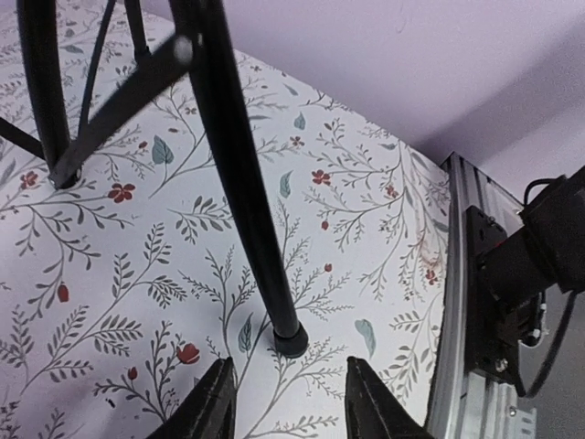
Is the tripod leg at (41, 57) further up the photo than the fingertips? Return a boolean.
True
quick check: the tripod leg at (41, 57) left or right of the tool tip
Left
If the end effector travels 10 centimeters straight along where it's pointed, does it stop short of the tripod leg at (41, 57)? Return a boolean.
False
